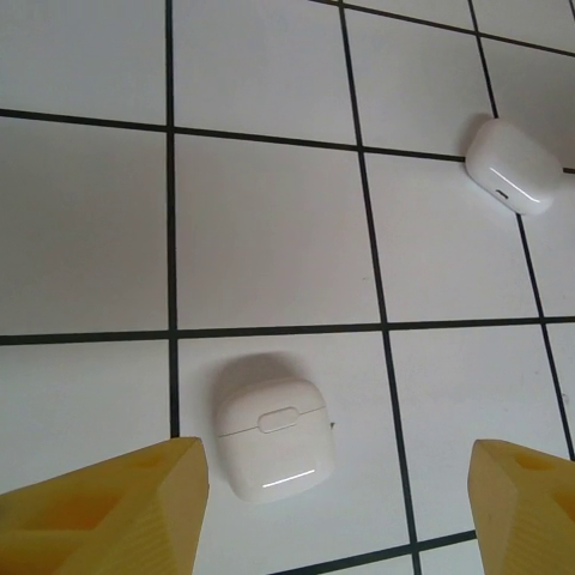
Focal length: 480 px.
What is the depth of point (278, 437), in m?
0.191
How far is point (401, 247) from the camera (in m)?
0.252
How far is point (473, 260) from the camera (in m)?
0.265
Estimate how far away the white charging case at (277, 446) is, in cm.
19.0
